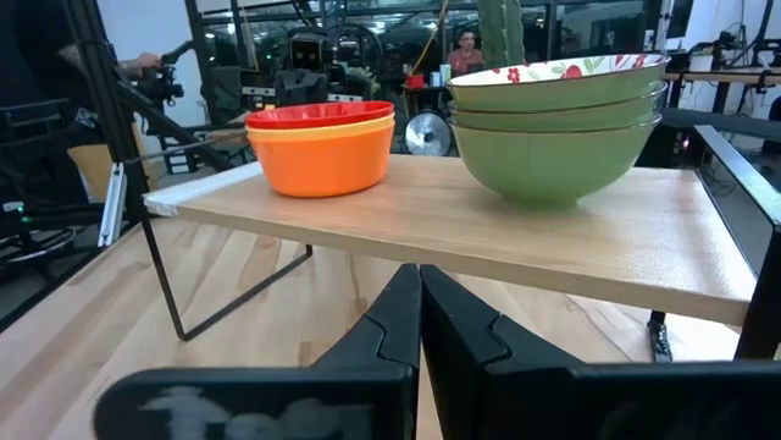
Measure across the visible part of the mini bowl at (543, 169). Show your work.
Physical size ≈ 8.7 cm
Edge pixels: (466, 167), (635, 158)
Size in pixels = √((635 − 466)² + (167 − 158)²) = 169 px
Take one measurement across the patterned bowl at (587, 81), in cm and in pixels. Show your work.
Physical size ≈ 10.0 cm
Edge pixels: (453, 95), (661, 74)
Size in pixels = √((661 − 453)² + (95 − 74)²) = 209 px
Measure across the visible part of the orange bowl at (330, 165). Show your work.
Physical size ≈ 9.7 cm
Edge pixels: (261, 165), (389, 155)
Size in pixels = √((389 − 261)² + (165 − 155)²) = 128 px
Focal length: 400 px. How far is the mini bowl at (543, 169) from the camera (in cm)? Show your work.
Distance from the camera = focal length × physical size ÷ size in pixels = 400 × 8.7 ÷ 169 = 20.6 cm
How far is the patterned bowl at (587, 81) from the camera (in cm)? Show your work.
Distance from the camera = focal length × physical size ÷ size in pixels = 400 × 10.0 ÷ 209 = 19.1 cm
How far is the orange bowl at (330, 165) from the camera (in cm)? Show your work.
Distance from the camera = focal length × physical size ÷ size in pixels = 400 × 9.7 ÷ 128 = 30.3 cm
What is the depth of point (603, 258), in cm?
18.4
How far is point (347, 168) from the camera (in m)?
0.286
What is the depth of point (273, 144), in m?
0.275
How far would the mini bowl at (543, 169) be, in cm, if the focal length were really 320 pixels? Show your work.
Distance from the camera = focal length × physical size ÷ size in pixels = 320 × 8.7 ÷ 169 = 16.5 cm
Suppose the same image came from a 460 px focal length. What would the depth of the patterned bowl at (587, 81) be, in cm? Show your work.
Distance from the camera = focal length × physical size ÷ size in pixels = 460 × 10.0 ÷ 209 = 22.0 cm
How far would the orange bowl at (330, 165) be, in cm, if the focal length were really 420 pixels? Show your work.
Distance from the camera = focal length × physical size ÷ size in pixels = 420 × 9.7 ÷ 128 = 31.8 cm
